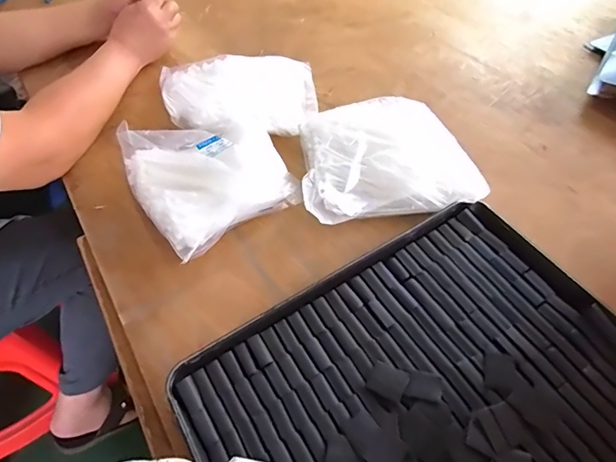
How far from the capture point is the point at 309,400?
0.394m

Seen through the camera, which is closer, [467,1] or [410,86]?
[410,86]

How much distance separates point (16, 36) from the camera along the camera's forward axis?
2.259ft

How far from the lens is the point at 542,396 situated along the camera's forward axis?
386 millimetres

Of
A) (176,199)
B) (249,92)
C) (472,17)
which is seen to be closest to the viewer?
(176,199)

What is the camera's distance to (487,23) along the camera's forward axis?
771mm

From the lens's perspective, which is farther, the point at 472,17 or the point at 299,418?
the point at 472,17

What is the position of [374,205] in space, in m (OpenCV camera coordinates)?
(0.076, -0.030, 0.503)

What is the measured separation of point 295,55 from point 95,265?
0.481m

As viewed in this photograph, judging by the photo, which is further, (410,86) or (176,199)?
(410,86)

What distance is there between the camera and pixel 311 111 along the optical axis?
0.606 m

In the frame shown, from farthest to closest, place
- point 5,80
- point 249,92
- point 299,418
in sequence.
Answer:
point 5,80 → point 249,92 → point 299,418

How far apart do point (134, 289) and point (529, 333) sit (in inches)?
15.92

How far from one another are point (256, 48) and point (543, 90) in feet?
1.541

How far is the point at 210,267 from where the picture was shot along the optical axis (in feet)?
1.584

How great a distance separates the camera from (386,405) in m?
0.385

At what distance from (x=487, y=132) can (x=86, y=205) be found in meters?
0.552

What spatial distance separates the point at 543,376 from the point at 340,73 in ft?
1.683

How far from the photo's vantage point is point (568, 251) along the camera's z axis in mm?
487

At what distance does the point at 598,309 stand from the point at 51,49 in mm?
881

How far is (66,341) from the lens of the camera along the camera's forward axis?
3.007 feet

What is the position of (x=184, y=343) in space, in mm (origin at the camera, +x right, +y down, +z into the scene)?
(-124, 112, 430)

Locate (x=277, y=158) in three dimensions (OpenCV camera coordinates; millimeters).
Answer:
(-41, -95, 555)
